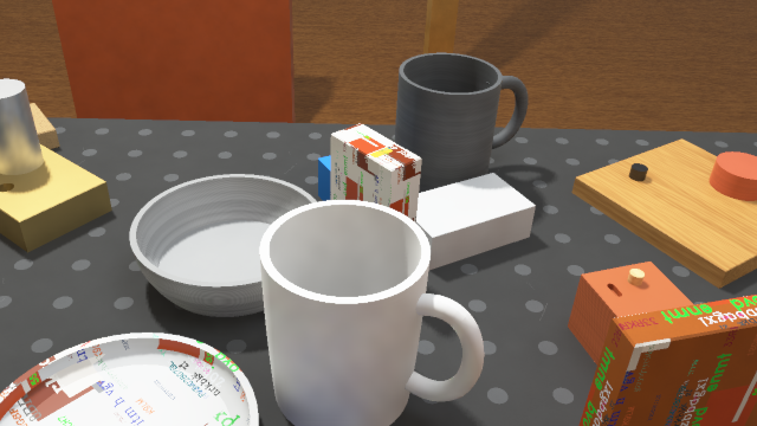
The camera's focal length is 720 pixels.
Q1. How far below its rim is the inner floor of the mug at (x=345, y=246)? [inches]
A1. 4 inches.

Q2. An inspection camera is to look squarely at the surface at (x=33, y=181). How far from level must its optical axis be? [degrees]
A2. 90°.

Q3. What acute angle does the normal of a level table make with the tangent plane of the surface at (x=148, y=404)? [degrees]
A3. 90°.

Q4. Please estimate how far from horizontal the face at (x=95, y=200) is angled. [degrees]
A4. 90°.

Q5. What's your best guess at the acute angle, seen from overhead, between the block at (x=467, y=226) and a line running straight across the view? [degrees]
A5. 29°.

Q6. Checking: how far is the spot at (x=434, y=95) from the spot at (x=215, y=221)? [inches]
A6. 7 inches.

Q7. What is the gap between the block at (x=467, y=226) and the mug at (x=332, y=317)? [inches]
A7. 3 inches.

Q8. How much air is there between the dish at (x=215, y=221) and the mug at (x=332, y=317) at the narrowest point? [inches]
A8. 1 inch.

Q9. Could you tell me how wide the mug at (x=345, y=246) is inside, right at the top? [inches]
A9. 3 inches.

